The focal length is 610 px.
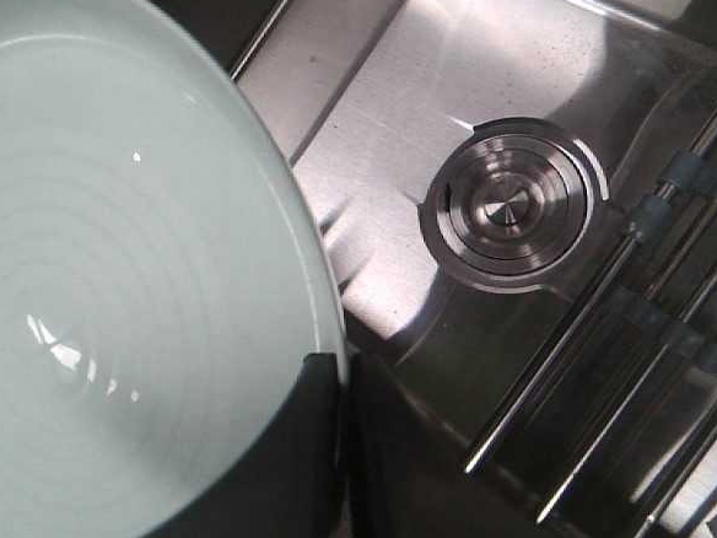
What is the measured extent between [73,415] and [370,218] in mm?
348

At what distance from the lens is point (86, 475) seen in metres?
0.15

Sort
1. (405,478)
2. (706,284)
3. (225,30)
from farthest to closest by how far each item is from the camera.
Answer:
(225,30), (706,284), (405,478)

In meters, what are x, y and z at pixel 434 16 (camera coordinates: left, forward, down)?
(-0.062, 0.494, -0.208)

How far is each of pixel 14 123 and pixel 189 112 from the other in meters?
0.05

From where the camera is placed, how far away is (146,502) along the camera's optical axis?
146mm

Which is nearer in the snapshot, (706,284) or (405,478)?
(405,478)

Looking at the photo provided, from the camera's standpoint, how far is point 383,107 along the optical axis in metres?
0.49

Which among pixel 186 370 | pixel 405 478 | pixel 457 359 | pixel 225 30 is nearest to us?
pixel 405 478

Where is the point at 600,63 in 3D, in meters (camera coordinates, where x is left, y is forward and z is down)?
(-0.174, 0.435, -0.148)

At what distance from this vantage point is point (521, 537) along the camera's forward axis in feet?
0.21

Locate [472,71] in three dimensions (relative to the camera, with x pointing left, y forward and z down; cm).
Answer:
(-8.9, 47.4, -15.5)

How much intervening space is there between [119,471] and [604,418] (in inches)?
13.25

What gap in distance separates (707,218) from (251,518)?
38.9 cm

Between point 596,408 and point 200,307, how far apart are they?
33.7 cm

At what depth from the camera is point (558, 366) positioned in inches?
16.28

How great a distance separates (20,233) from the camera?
15.2 centimetres

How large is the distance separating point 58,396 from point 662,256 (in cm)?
35.6

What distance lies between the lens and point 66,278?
149 mm

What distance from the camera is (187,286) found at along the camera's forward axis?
5.44 inches

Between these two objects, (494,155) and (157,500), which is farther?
(494,155)

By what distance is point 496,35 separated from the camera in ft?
1.54
